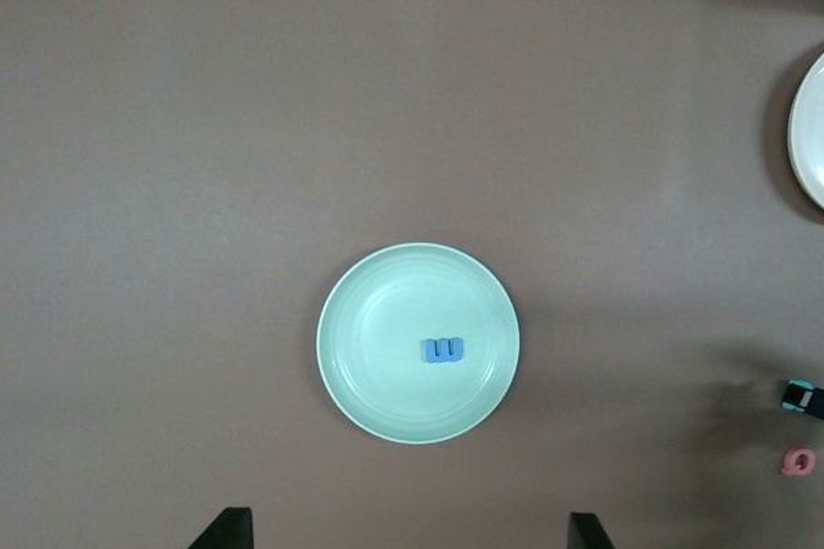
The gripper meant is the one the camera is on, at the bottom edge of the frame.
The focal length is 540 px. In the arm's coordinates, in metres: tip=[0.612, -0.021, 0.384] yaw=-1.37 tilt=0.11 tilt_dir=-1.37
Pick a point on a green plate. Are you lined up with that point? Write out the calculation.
Green plate: at (405, 386)
Spot straight below the gripper: (392, 365)
Gap right in the picture ~ 0.013 m
Gap up in the picture ~ -0.022 m
Picture right, in the arm's axes = (cos(yaw), sin(yaw)) = (cos(-1.37), sin(-1.37)) = (0.199, -0.980)
Picture up, in the arm's axes = (-sin(yaw), cos(yaw)) = (0.980, 0.199)
Move = gap right * picture right + gap up * picture up = 0.013 * (0.199, -0.980) + (-0.022) * (0.980, 0.199) = (-0.019, -0.017) m
Target = tip + move = (0.612, -0.021) + (-0.019, -0.017) = (0.593, -0.038) m
Distance to move = sqrt((-0.019)**2 + (-0.017)**2) = 0.025 m
Lined up (within 0.02 m)? 0.025 >= 0.02, so no
